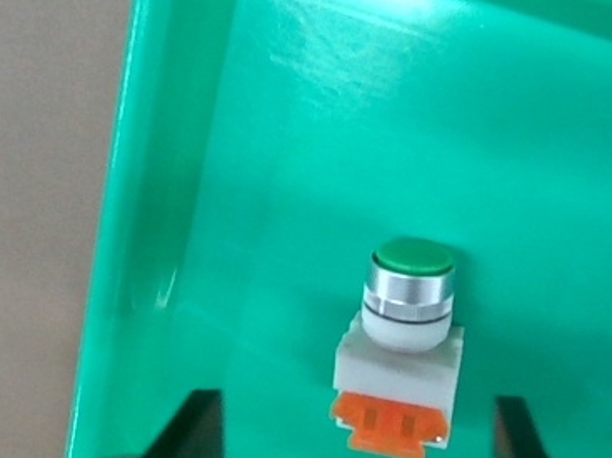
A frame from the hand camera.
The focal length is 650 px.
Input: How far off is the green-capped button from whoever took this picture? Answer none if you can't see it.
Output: Depth: 0.191 m.
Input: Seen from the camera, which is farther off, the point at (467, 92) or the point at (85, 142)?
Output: the point at (85, 142)
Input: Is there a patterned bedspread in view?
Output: no
